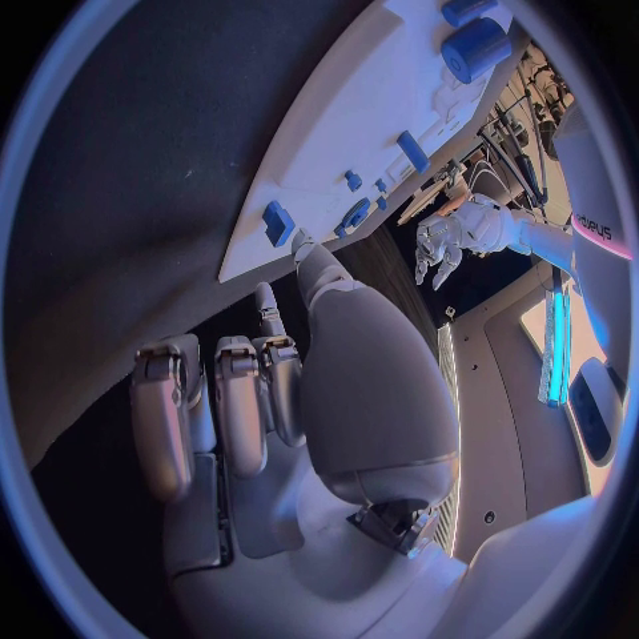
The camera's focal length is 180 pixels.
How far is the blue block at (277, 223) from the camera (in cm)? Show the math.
Physical size: about 2.3 cm
Endpoints: (266, 234), (288, 213)
Apparent size = sqrt((288 - 266)^2 + (234 - 213)^2) = 30 px
Distance from the camera = focal length * physical size / apparent size = 180 * 2.3 / 30 = 13.8 cm
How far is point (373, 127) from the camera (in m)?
0.101
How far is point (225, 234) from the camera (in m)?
0.133
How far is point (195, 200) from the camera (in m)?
0.084
